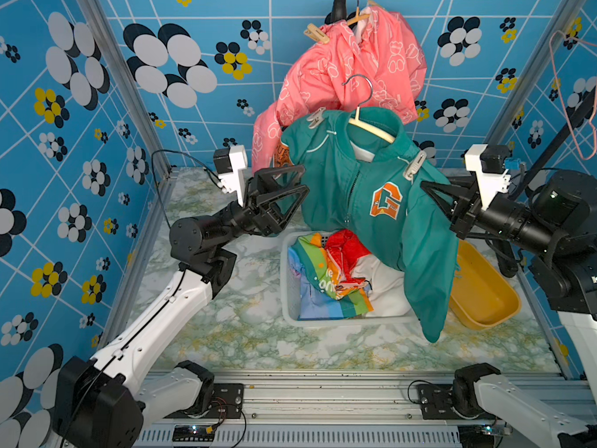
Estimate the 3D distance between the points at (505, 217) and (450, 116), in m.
0.72
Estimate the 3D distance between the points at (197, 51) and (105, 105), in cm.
29.6
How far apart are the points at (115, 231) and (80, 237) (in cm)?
15.4
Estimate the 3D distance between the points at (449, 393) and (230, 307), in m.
0.58
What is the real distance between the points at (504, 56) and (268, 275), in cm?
92.9
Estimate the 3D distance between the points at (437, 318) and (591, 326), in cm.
29.7
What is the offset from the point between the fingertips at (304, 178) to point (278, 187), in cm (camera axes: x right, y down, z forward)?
-4.6, 1.3, 4.9
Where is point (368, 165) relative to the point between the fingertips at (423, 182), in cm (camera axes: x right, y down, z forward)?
-8.2, -3.5, 6.0
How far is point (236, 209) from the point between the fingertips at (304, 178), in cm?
12.4
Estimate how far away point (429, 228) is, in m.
0.58
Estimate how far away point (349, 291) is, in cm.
86.9
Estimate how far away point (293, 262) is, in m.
0.88
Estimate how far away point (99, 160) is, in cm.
87.0
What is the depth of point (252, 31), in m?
0.89
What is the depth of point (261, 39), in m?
0.90
